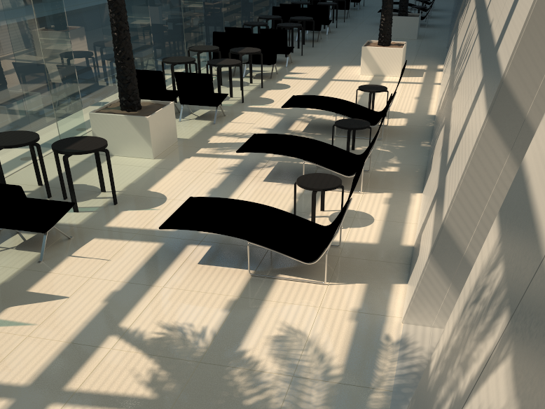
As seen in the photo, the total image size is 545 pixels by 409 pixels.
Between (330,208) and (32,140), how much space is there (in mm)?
3926

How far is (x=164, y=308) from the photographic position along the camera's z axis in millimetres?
5898

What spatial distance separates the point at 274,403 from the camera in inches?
179

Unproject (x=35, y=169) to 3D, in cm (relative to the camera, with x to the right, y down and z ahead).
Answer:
(-329, -46, 893)

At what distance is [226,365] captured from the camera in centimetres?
502

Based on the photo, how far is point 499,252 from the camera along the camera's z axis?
2683 millimetres

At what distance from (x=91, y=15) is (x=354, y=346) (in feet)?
27.9

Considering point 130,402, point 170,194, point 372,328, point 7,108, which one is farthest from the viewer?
point 7,108

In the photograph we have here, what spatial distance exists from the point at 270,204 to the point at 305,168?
1534mm

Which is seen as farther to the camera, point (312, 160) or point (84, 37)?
point (84, 37)

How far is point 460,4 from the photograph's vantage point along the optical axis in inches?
802

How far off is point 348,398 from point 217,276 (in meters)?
2.34

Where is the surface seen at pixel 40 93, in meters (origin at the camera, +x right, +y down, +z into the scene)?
(-3.55, -1.64, 10.13)

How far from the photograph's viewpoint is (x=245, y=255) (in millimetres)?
6935

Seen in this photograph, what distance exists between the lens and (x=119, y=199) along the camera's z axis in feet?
27.9

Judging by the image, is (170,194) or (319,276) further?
(170,194)

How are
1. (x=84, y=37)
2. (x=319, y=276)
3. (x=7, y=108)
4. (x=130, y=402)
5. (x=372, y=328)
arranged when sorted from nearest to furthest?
(x=130, y=402)
(x=372, y=328)
(x=319, y=276)
(x=7, y=108)
(x=84, y=37)

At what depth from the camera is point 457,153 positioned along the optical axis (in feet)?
19.5

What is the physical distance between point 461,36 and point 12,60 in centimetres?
834

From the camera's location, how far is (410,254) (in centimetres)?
694

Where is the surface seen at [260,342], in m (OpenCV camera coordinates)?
(-0.11, 1.21, 5.34)

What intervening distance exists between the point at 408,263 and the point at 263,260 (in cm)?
161
